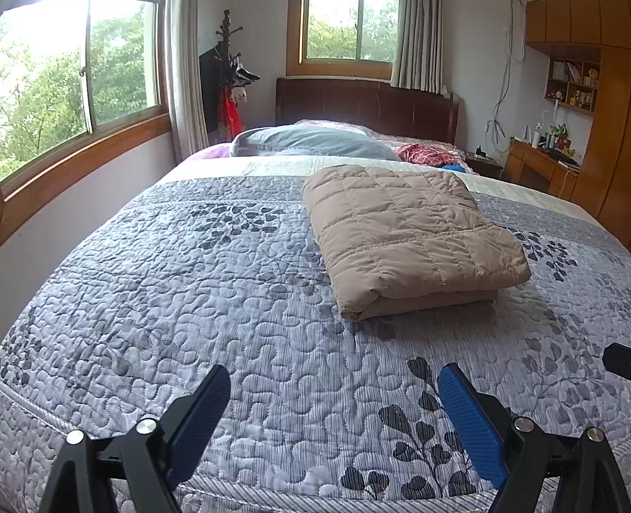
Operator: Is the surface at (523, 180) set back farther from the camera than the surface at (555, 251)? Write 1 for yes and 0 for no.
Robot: 1
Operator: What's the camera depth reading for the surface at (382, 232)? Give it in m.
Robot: Its depth is about 0.313 meters.
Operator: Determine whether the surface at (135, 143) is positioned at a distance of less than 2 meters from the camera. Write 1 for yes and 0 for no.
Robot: 1
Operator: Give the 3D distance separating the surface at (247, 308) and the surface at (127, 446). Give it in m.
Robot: Roughly 0.267 meters in a straight line.
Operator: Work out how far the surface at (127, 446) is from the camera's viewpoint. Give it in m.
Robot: 0.053 meters or so.
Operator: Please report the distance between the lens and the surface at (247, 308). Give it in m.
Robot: Maybe 0.320 meters.
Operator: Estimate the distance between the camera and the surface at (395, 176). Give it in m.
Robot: 0.455 meters.
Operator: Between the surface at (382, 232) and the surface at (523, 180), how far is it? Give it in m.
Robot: 2.888 meters or so.
